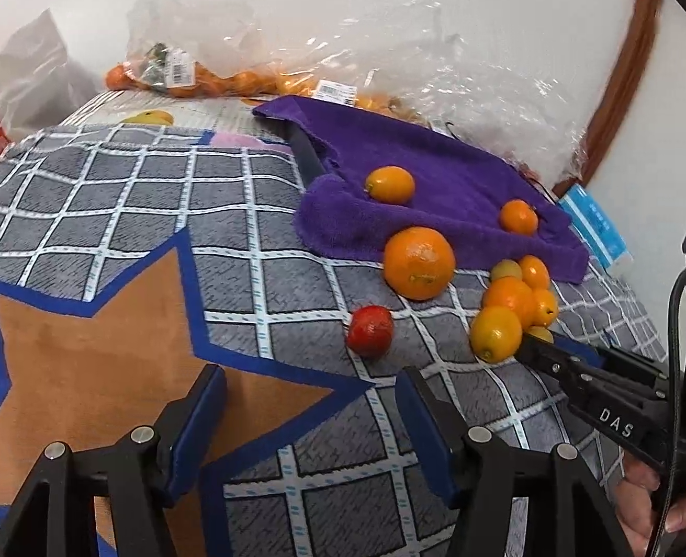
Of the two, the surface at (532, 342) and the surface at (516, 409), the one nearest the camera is the surface at (516, 409).
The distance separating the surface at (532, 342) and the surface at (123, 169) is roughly 0.305 meters.
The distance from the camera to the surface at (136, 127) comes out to 0.220 meters.
